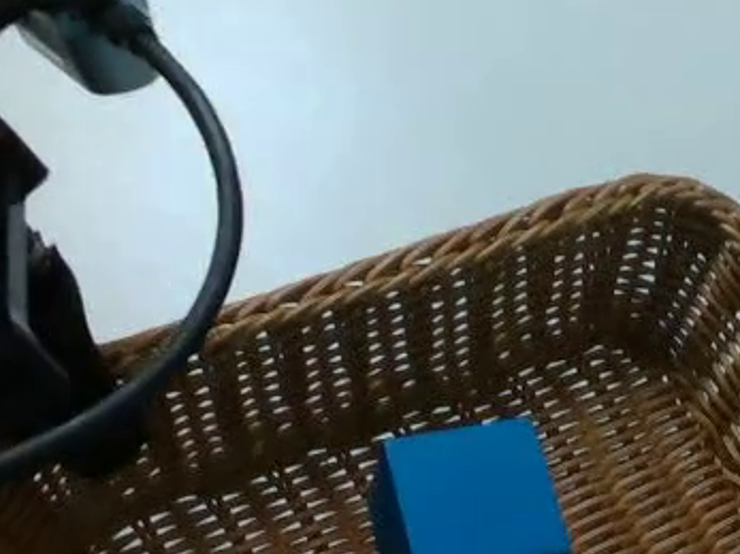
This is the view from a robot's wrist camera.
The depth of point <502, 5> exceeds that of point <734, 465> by one hundred forty-eight millimetres.
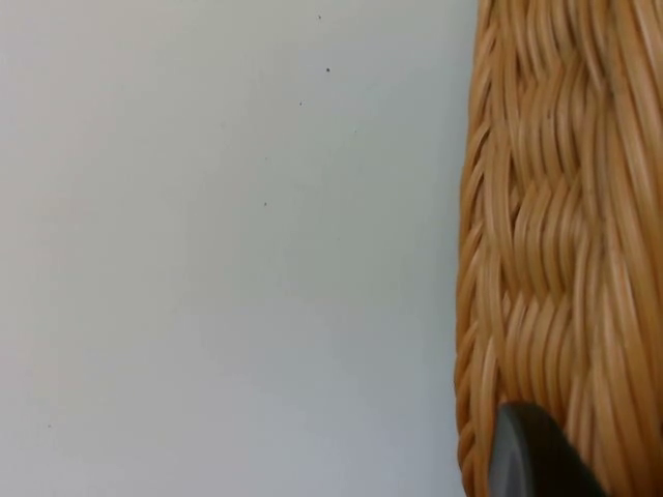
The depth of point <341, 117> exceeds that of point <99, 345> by fifty-one millimetres.
